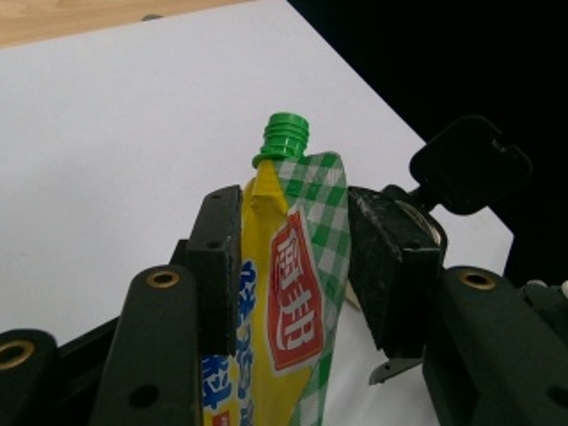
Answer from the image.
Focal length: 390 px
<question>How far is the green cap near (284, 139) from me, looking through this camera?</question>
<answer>12.8cm</answer>
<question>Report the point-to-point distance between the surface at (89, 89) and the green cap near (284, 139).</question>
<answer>26.9cm</answer>
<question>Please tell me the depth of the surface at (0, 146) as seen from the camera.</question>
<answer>25.7cm</answer>
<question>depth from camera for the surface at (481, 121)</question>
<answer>31.1cm</answer>
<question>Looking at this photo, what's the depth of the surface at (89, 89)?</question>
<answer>32.1cm</answer>
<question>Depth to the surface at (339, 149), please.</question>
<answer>47.0cm</answer>
